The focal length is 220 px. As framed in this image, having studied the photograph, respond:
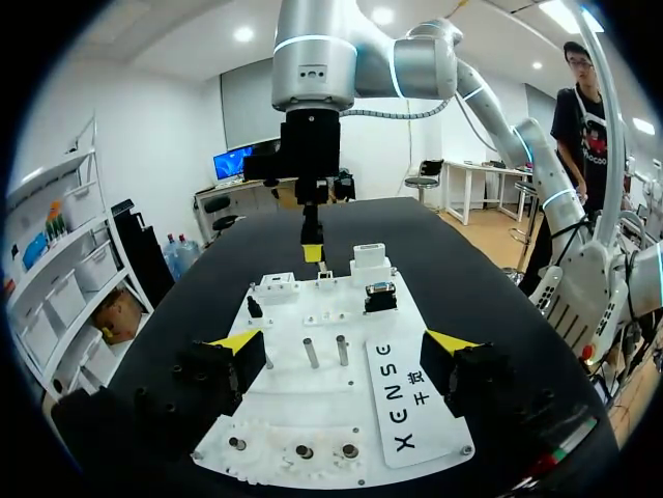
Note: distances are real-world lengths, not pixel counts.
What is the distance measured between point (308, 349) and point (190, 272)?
421mm

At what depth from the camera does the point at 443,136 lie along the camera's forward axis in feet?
6.735

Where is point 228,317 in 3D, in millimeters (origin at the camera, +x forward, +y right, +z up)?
(291, -173, -98)

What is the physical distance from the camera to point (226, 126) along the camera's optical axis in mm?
2570

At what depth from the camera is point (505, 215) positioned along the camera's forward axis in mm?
2593

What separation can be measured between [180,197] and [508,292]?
2.802 m

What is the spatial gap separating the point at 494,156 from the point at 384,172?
1.783 metres

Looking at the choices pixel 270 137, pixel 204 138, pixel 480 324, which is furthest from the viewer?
pixel 270 137

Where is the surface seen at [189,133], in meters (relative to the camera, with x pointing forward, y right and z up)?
(1.918, -1.903, 1.498)

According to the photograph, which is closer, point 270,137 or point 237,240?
point 237,240

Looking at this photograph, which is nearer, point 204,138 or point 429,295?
point 429,295

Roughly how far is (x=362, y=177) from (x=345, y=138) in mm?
603

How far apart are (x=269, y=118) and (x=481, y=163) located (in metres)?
2.910

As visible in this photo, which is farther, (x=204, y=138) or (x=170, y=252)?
(x=204, y=138)

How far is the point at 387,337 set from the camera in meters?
0.233

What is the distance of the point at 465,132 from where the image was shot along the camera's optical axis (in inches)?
78.44

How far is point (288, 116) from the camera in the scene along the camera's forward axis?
19.7 cm

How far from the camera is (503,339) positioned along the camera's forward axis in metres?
0.193

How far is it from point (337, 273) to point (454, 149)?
252.1 centimetres

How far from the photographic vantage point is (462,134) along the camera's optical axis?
2010 millimetres

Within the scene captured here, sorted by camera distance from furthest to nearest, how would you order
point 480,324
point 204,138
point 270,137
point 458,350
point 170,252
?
point 270,137 → point 204,138 → point 170,252 → point 480,324 → point 458,350

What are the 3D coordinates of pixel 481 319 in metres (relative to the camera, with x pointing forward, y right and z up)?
(0.232, 0.181, -0.085)

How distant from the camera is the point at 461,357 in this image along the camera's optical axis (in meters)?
0.068
